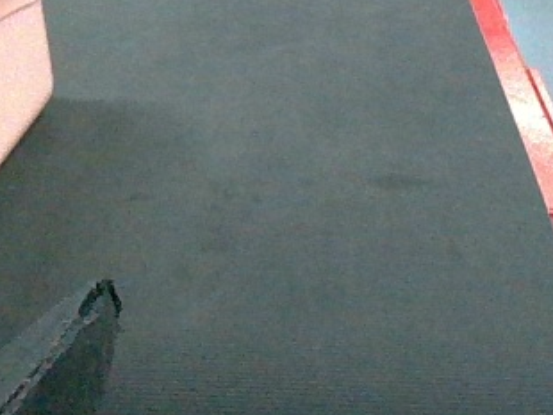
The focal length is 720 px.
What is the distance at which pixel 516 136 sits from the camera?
0.540 meters

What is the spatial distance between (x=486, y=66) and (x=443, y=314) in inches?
13.11

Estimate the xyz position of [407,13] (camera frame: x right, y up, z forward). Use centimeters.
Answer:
(14.4, 21.5, 76.0)

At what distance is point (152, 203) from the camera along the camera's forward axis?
0.490 m

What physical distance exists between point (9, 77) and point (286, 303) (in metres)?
0.257

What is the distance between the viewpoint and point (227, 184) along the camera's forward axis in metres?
0.504

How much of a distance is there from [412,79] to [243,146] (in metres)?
0.186

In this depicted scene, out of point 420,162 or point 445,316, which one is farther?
point 420,162

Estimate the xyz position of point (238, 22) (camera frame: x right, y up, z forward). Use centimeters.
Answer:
(-4.1, 20.0, 75.3)

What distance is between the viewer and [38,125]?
1.900ft

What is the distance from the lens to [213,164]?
52.7 centimetres

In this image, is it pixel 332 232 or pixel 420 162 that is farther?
pixel 420 162

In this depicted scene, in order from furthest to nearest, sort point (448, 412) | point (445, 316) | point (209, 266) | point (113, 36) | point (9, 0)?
point (113, 36) → point (9, 0) → point (209, 266) → point (445, 316) → point (448, 412)

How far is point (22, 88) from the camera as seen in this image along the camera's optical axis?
526mm

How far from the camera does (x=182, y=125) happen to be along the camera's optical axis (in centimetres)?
57.3

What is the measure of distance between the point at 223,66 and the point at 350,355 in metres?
0.363

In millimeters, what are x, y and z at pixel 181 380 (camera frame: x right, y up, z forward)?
(-48, -88, 380)

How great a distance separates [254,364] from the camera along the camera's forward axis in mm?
383

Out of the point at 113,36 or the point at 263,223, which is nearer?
the point at 263,223

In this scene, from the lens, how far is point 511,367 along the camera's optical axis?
1.210 feet

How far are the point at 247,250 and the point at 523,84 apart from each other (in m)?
0.327

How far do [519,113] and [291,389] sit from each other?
0.328 metres

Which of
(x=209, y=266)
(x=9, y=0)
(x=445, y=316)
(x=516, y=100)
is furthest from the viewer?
(x=516, y=100)
